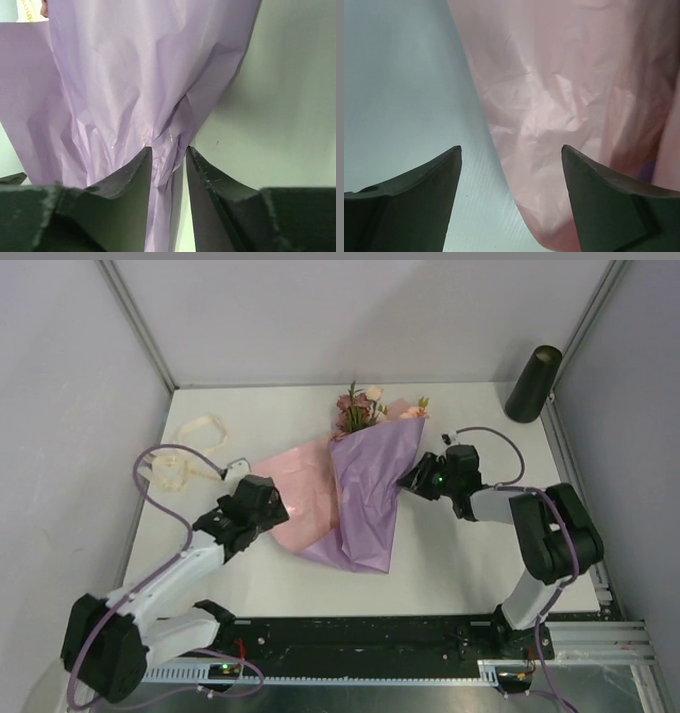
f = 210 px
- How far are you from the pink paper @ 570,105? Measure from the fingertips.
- 0.092 m
